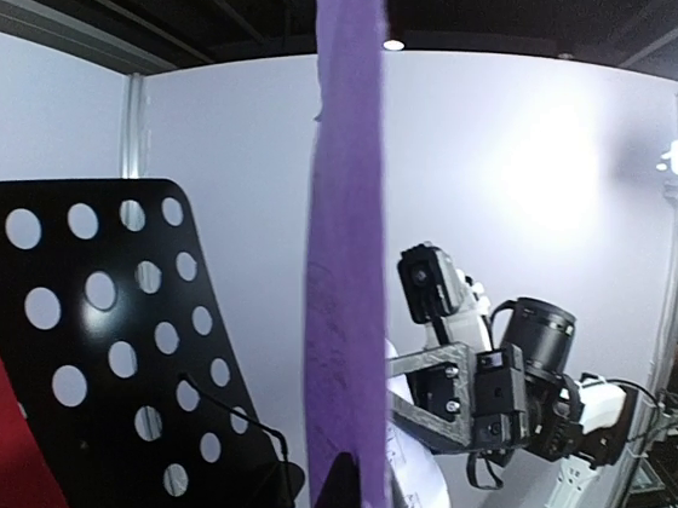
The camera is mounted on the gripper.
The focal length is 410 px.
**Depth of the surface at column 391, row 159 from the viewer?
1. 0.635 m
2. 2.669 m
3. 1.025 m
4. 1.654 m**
1.

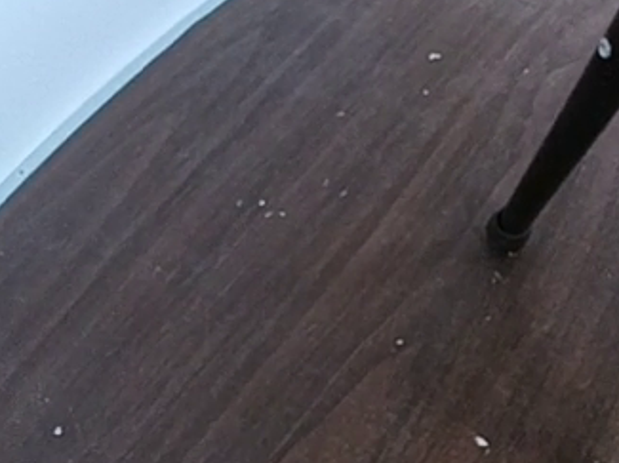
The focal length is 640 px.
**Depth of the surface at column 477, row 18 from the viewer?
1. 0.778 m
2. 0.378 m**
2.

